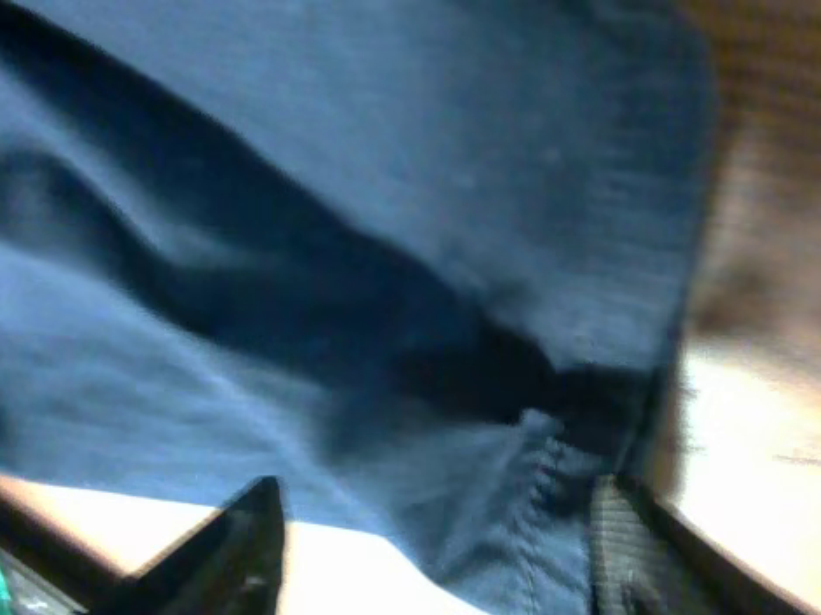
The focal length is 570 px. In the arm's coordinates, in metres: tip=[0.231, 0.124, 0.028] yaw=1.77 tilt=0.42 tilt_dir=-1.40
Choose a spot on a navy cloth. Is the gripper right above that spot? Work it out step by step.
Navy cloth: at (282, 224)
Spot straight below the gripper: (504, 414)
Offset right in the image ≈ -0.055 m
Offset up in the image ≈ 0.036 m
Image right, in the arm's axes = (cos(yaw), sin(yaw)) = (cos(1.77), sin(1.77)) = (-0.198, 0.980)
Image up, in the arm's axes = (-sin(yaw), cos(yaw)) = (-0.980, -0.198)
Move = offset right · image right + offset up · image up = -0.055 · (-0.198, 0.980) + 0.036 · (-0.980, -0.198) = (-0.024, -0.061) m
Target = tip + move = (0.231, 0.124) + (-0.024, -0.061) = (0.207, 0.063) m
Length of the move = √((-0.024)² + (-0.061)²) = 0.066 m
Lined up (within 0.02 m)? 0.066 ≥ 0.02, so no
